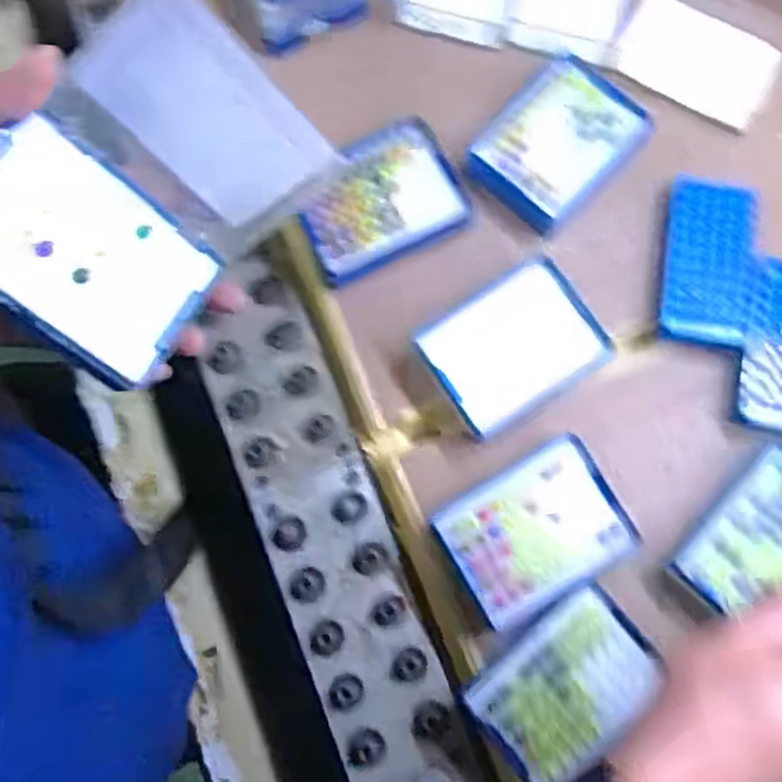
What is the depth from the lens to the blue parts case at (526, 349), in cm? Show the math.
Opposite edges: (444, 393), (582, 301)
Real span across the view ≈ 10.7 cm
Span in pixels = √((582 − 444)² + (393 − 301)²) = 166 px
Focal length ≈ 790 px
Distance = focal length × real span / span in pixels = 790 × 10.7 / 166 = 50.9 cm
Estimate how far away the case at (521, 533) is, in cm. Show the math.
Opposite edges: (459, 578), (608, 484)
Real span across the view ≈ 10.8 cm
Span in pixels = √((608 − 459)² + (578 − 484)²) = 176 px
Distance = focal length × real span / span in pixels = 790 × 10.8 / 176 = 48.5 cm
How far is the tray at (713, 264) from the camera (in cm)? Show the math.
Opposite edges: (717, 182), (700, 345)
Real span across the view ≈ 11.0 cm
Span in pixels = √((717 − 700)² + (345 − 182)²) = 164 px
Distance = focal length × real span / span in pixels = 790 × 11.0 / 164 = 53.0 cm
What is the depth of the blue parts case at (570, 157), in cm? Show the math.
Opposite edges: (613, 84), (497, 200)
Real span across the view ≈ 11.2 cm
Span in pixels = √((613 − 497)² + (200 − 84)²) = 164 px
Distance = focal length × real span / span in pixels = 790 × 11.2 / 164 = 54.0 cm
